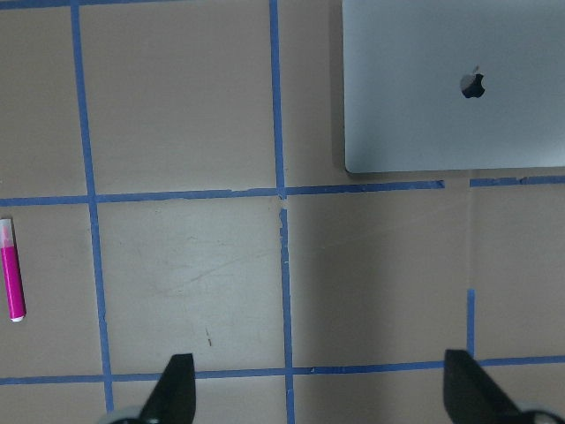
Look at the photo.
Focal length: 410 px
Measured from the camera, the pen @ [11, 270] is 51.9 centimeters away.
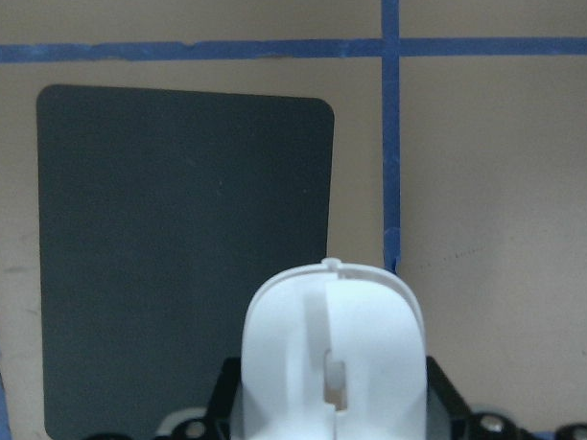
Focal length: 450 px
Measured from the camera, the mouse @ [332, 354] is 13.5 centimeters away.
